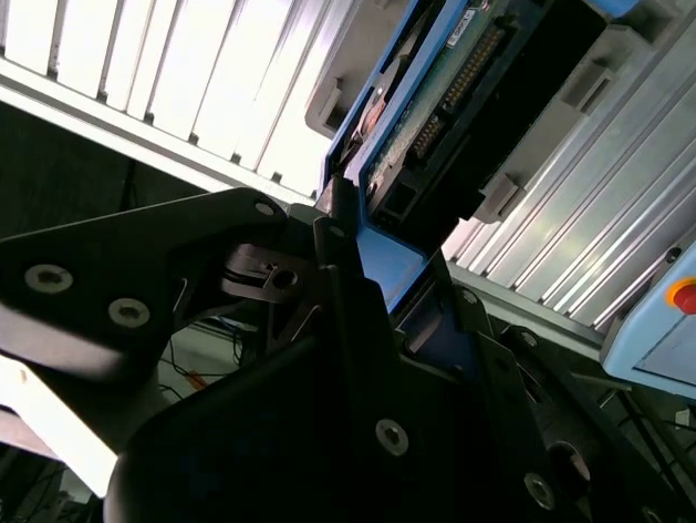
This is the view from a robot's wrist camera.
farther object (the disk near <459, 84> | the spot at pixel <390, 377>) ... the disk near <459, 84>
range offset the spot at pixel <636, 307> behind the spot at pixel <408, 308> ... 31 centimeters
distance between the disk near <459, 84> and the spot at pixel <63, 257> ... 10 centimeters
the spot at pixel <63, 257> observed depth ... 7 centimeters
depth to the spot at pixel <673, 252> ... 43 centimeters
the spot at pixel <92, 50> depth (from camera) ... 34 centimeters
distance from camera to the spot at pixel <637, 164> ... 40 centimeters
